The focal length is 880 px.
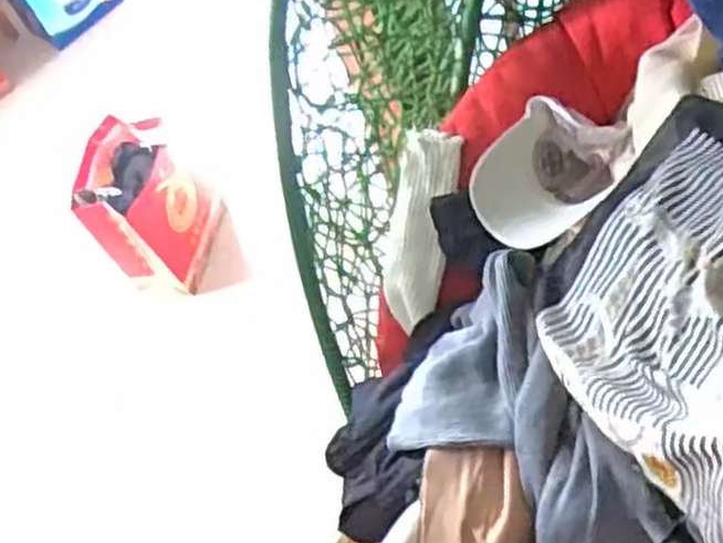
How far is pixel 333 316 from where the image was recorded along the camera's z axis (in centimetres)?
107.9

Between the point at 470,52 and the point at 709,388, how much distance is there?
613 millimetres

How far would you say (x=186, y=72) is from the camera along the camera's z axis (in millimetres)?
2525

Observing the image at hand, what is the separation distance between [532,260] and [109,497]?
1.50 meters

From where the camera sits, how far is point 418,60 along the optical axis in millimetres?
1048

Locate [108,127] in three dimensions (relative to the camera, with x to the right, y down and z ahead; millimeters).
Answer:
(-497, -285, 1812)

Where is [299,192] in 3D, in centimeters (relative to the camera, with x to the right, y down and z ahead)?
(-7.0, -9.0, 102.4)

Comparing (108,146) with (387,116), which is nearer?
(387,116)

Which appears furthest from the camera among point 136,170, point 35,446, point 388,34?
point 35,446

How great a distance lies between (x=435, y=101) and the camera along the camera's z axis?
1102mm

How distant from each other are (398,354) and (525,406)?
29.3cm

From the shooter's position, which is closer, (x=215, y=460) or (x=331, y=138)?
(x=331, y=138)

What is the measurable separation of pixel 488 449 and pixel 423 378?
0.11 metres

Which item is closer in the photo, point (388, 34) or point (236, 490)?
point (388, 34)

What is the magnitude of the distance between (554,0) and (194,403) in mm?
1480

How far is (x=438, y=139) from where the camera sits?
1060 millimetres

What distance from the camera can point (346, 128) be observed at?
3.370 feet

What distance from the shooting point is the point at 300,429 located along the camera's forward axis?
2.30 metres

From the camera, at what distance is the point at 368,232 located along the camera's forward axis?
1.10 m

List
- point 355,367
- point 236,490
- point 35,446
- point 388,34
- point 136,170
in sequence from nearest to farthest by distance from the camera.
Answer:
point 388,34 < point 355,367 < point 136,170 < point 35,446 < point 236,490

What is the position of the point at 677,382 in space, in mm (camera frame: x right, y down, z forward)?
(236, 83, 636)

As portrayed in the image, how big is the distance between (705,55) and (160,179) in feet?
3.55

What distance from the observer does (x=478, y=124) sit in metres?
1.05
